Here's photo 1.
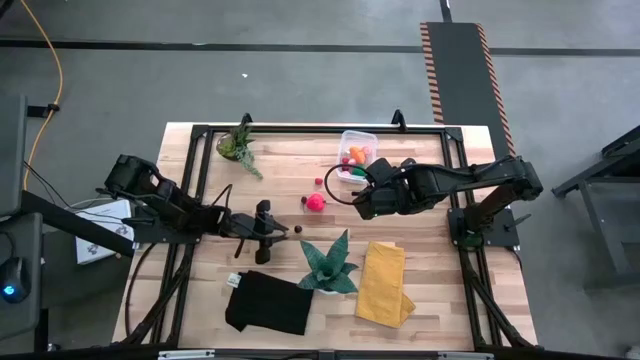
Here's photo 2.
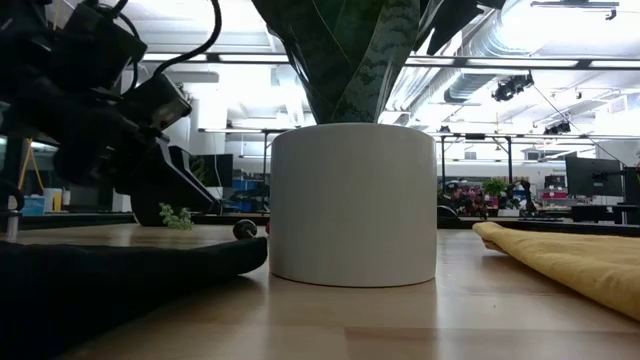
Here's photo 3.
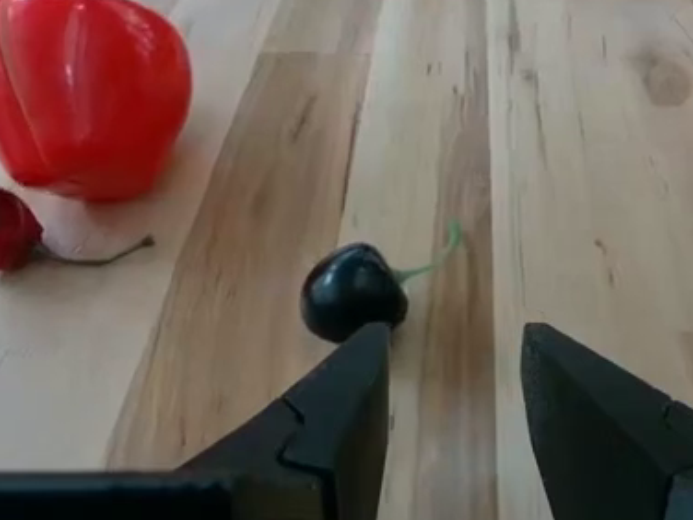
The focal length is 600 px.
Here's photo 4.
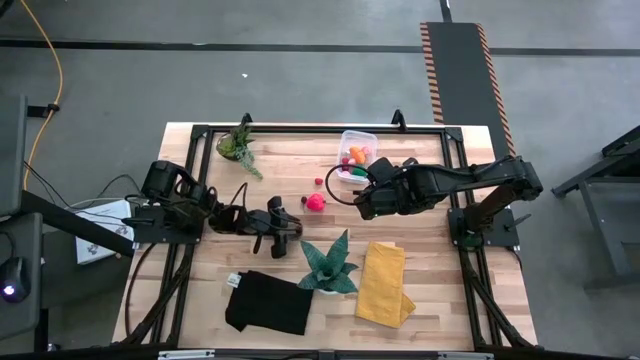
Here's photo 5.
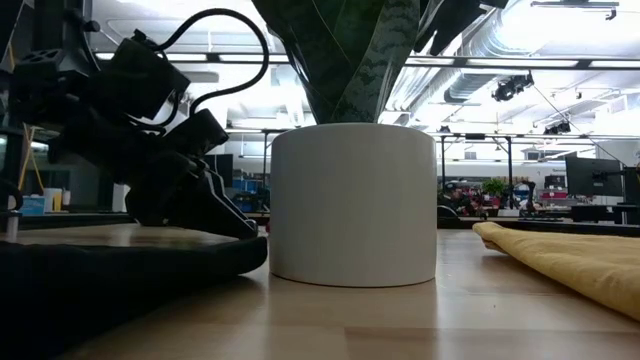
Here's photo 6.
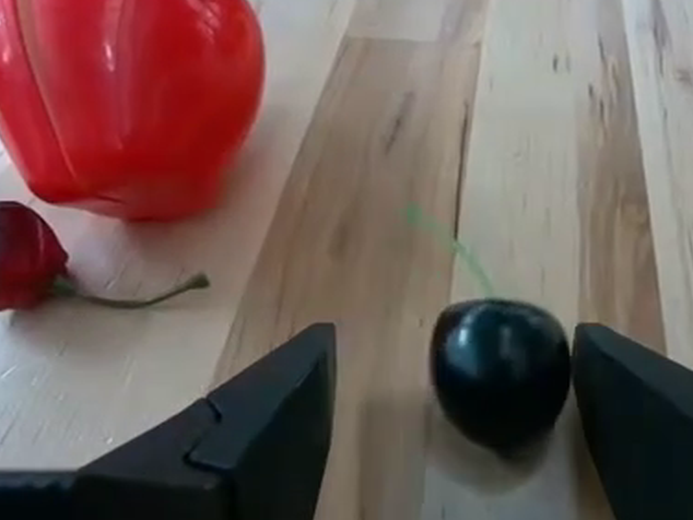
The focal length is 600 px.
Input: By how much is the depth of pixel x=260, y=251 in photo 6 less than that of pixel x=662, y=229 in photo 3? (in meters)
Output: 0.026 m.
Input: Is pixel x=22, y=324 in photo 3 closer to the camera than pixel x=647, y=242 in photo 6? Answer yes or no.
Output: No.
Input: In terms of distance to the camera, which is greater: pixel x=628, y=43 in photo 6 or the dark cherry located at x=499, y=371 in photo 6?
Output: Pixel x=628, y=43 in photo 6.
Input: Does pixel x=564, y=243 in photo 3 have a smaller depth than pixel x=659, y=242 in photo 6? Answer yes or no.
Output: No.
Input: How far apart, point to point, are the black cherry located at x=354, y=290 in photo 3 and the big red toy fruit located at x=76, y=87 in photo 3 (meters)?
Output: Approximately 0.090 m.
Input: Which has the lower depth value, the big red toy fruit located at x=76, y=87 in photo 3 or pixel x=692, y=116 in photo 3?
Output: The big red toy fruit located at x=76, y=87 in photo 3.
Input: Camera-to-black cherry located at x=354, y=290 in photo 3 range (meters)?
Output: Approximately 0.139 m.
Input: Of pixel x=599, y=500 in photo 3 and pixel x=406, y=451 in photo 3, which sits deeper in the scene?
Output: Pixel x=406, y=451 in photo 3.
